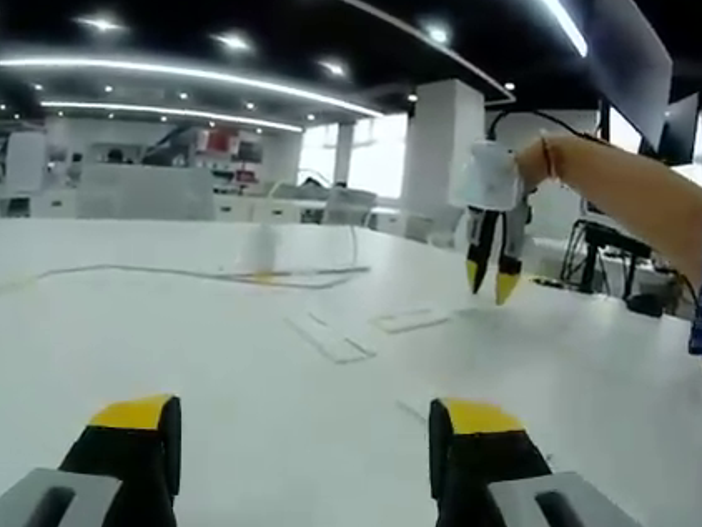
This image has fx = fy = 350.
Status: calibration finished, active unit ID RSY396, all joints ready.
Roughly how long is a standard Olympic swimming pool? 50 metres
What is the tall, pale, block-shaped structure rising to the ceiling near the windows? It is a pillar.
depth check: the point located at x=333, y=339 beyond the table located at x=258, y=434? Yes.
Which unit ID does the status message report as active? RSY396
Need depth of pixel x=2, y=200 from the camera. Roughly 1477mm from the viewpoint.
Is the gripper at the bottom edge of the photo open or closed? The gripper is open.
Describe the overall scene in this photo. A white tabletop fills the foreground of a bright, open office or lab with a dark ceiling and strips of lights. Someone's arm reaches in from the right, by a white device with two yellow-tipped fingers. Windows, a pale pillar and office furniture can be seen in the background.
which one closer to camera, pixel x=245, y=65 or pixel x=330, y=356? Pixel x=330, y=356, I think.
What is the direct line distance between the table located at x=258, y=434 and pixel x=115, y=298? ~269mm
